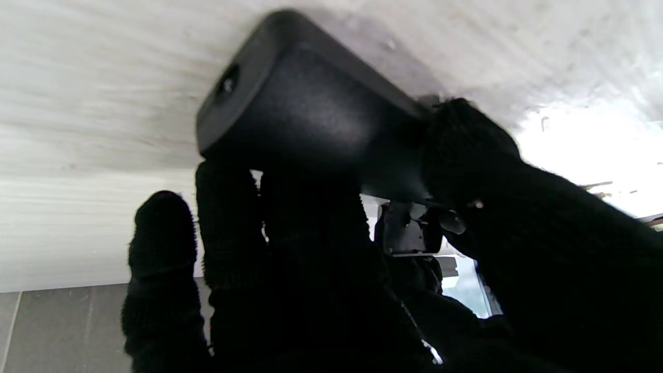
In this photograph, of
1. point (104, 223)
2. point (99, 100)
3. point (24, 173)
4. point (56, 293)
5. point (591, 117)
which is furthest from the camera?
point (56, 293)

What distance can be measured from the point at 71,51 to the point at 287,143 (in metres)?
0.044

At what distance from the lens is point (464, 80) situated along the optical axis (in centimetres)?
7.4

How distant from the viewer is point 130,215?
134 mm

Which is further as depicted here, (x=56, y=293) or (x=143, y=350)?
(x=56, y=293)

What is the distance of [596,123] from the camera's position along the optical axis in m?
0.113

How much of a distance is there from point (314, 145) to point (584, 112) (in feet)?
0.333

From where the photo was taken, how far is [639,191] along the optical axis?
27.7 cm

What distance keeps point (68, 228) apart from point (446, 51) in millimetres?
179

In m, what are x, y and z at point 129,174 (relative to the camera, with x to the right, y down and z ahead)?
(-0.068, -0.004, 0.096)

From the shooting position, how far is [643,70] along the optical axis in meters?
0.082

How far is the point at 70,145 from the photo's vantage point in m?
0.075

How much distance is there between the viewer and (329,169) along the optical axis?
88 mm

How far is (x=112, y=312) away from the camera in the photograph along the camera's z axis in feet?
1.108

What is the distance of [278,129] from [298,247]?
0.037 metres

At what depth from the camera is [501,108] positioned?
0.298ft

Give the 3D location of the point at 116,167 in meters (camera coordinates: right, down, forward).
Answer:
(-0.067, -0.007, 0.089)

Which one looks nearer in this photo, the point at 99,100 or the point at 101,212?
the point at 99,100

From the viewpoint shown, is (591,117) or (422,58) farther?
(591,117)

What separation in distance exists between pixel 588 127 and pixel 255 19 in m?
0.137

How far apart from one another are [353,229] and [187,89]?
62 mm

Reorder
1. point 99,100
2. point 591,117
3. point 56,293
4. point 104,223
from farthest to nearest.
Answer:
point 56,293 > point 104,223 > point 591,117 > point 99,100

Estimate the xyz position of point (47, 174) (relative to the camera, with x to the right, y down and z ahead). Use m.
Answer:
(-0.088, -0.004, 0.087)
